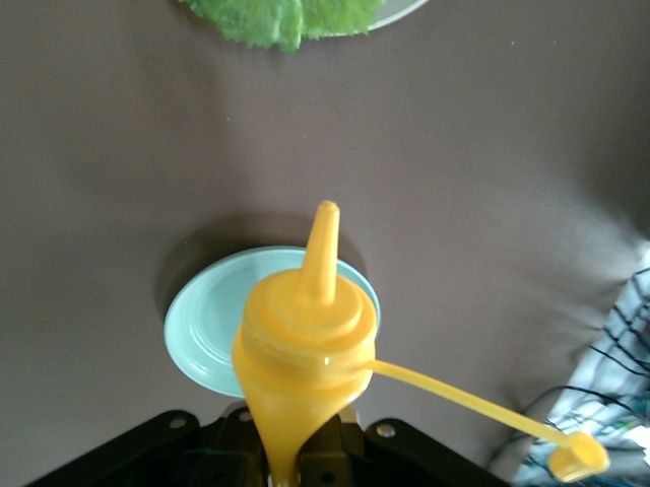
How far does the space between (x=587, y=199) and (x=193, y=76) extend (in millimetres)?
371

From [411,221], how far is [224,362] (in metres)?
0.234

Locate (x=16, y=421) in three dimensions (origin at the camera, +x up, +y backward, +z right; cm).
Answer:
(-18.5, -40.8, -32.5)

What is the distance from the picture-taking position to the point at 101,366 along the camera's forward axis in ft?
1.268

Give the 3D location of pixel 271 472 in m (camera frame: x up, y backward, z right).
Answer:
(-0.063, -0.108, -0.015)

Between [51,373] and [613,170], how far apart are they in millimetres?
574

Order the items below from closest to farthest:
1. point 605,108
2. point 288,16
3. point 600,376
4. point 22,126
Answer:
1. point 288,16
2. point 22,126
3. point 605,108
4. point 600,376

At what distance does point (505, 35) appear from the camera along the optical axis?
0.274 m

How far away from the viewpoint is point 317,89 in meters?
0.272

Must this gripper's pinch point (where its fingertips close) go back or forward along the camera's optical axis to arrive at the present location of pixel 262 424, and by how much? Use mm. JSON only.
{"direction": "back", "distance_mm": 58}

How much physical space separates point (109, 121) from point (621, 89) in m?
0.391

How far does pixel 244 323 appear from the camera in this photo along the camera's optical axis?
11.0cm

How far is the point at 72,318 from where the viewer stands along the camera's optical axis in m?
0.345

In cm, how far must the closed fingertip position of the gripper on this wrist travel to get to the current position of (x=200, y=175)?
18.9

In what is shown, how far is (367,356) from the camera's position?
0.111 meters

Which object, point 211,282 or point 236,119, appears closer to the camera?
point 236,119

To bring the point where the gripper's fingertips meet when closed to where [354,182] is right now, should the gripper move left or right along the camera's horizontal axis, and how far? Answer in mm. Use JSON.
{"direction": "right", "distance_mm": 33}

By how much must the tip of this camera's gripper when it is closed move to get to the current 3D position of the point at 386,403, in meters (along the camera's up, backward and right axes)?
(-0.153, -0.364, 0.090)

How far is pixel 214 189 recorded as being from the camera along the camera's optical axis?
299 millimetres

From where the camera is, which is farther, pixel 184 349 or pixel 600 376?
pixel 600 376

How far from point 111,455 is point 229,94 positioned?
0.226 m

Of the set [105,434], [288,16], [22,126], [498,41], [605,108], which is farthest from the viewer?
[105,434]

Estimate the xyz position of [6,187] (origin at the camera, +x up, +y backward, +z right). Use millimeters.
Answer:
(40, -269, -222)

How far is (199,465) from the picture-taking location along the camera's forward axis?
0.295 feet

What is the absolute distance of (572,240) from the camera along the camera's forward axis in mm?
413

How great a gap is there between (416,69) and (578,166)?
0.627 ft

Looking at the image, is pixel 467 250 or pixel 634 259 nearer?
pixel 467 250
